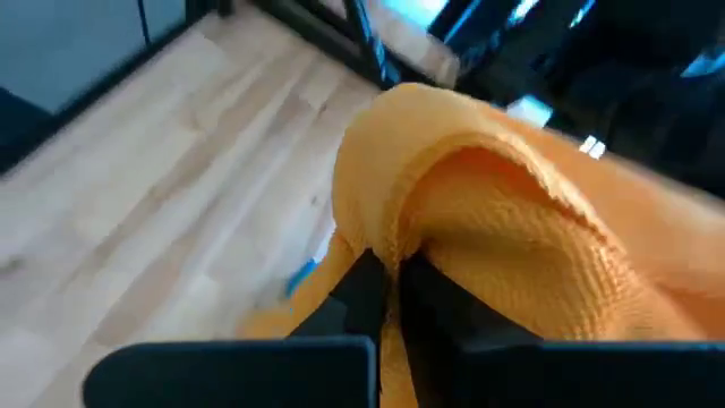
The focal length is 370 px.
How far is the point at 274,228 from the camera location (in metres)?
0.40

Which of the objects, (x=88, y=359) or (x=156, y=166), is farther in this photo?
(x=156, y=166)

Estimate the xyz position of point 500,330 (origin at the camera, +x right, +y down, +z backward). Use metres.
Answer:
(0.023, 0.021, -0.063)

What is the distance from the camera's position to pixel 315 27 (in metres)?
0.54

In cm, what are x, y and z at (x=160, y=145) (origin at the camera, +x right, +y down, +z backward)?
(-21.7, -6.3, -38.8)

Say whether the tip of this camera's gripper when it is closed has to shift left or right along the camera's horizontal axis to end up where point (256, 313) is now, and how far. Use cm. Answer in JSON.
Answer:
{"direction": "left", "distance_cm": 11.7}

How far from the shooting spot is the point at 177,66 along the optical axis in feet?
1.43

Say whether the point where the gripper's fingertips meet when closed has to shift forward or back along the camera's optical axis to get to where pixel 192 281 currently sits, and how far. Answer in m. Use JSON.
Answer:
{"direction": "forward", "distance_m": 0.239}

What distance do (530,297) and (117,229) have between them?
0.37 m

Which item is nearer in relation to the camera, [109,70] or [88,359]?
[88,359]

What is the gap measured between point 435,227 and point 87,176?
0.38 metres

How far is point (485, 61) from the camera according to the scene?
0.46m

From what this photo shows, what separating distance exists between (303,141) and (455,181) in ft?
1.28

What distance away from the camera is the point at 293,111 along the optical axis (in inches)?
18.84

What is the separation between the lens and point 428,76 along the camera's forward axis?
0.61 m

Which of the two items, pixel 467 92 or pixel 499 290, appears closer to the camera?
pixel 499 290

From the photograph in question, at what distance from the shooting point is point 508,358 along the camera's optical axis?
0.136 feet

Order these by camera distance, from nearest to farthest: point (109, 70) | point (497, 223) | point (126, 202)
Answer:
1. point (497, 223)
2. point (126, 202)
3. point (109, 70)

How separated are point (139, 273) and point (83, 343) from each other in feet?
0.22

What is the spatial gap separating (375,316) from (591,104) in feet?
0.81

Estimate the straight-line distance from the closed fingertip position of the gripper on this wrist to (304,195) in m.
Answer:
0.34

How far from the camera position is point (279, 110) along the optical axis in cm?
47.0

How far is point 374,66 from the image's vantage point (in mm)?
533

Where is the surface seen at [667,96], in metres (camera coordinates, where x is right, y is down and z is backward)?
(0.165, -0.059, -0.198)

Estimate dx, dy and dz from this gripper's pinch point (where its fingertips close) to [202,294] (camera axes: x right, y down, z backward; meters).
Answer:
(-0.165, 0.066, -0.239)

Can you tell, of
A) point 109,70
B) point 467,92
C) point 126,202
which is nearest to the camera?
point 126,202

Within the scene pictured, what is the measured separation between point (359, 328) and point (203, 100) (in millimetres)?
439
